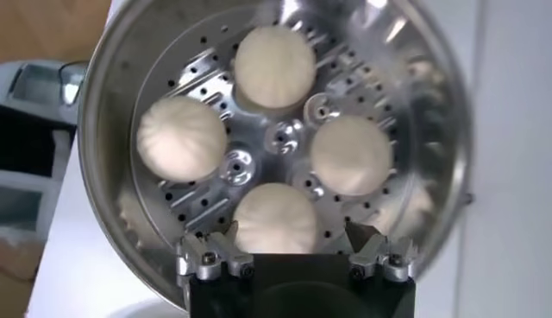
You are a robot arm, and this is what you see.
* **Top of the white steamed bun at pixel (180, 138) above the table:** 19 cm.
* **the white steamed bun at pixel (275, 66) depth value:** 24 cm.
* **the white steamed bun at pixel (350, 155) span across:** 7 cm.
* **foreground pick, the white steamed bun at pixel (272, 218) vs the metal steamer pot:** The white steamed bun.
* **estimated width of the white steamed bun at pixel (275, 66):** 7 cm.
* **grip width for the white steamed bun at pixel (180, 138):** 7 cm.
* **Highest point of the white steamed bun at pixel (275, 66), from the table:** 18 cm.
